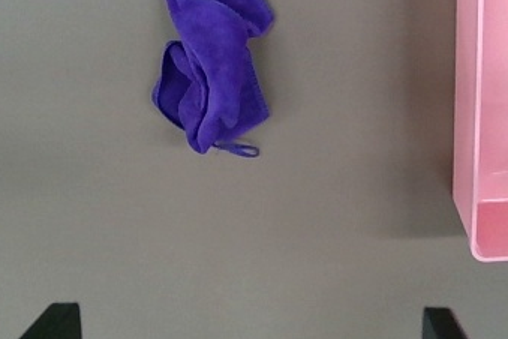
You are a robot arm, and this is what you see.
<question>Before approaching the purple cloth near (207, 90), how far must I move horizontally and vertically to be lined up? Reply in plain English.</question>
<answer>65 mm to the left and 33 mm up, then it's aligned.</answer>
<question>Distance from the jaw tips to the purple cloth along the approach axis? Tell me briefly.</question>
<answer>365 mm from the fingertips.</answer>
